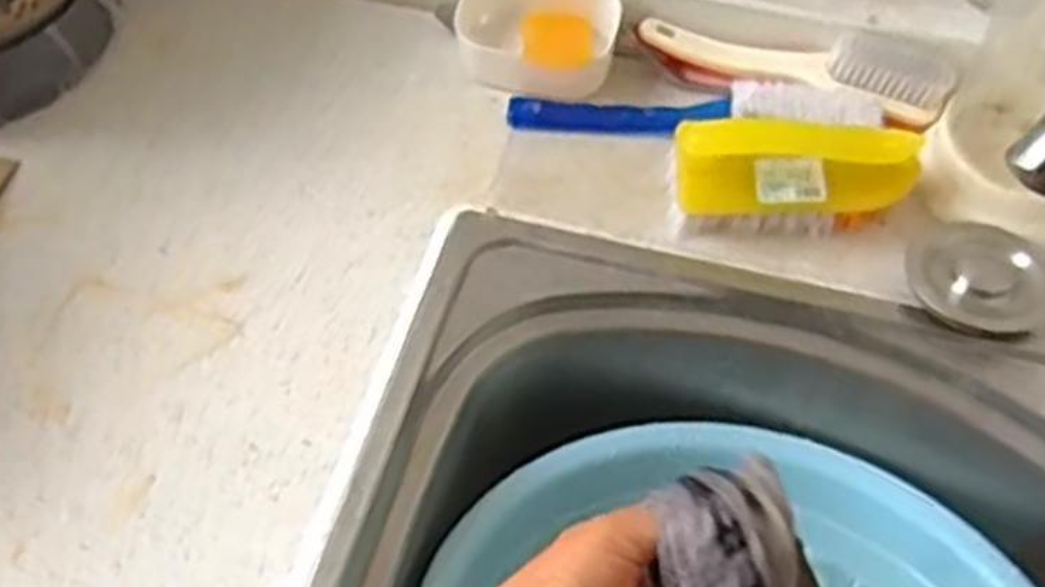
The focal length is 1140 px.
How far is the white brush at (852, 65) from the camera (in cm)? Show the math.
Opposite edges: (637, 25), (954, 93)
True span across the line of sight ≈ 21.4 cm
Span in the image = sqrt((954 - 637)^2 + (93 - 25)^2) = 324 px
Distance = focal length * true span / span in the image = 1140 * 21.4 / 324 = 75.3 cm
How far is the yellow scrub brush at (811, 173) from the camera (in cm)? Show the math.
Opposite edges: (671, 173), (920, 173)
True span across the line of sight ≈ 14.9 cm
Span in the image = 920 - 671 = 249 px
Distance = focal length * true span / span in the image = 1140 * 14.9 / 249 = 68.2 cm
